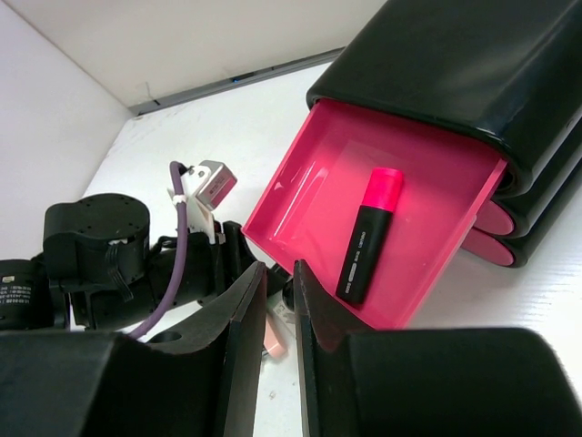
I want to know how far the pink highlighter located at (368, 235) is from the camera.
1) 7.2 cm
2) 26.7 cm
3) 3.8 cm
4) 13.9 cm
2)

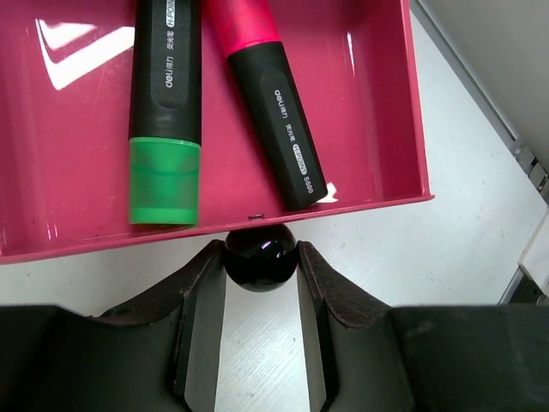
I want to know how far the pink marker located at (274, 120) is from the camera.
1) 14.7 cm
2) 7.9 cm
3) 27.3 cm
1)

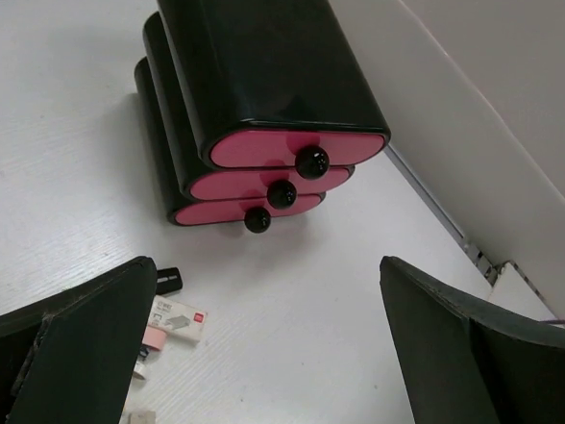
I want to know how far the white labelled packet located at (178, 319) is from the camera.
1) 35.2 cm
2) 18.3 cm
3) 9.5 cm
1)

